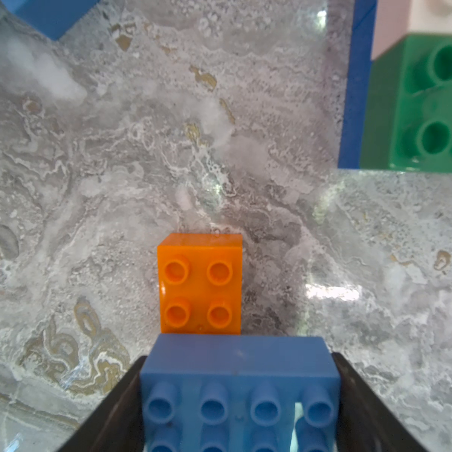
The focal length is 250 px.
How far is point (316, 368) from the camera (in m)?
0.081
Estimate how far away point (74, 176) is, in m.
0.108
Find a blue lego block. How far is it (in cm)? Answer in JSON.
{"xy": [224, 388], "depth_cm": 7.8}
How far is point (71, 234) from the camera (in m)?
0.113
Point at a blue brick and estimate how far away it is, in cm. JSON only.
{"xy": [51, 16], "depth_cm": 8.9}
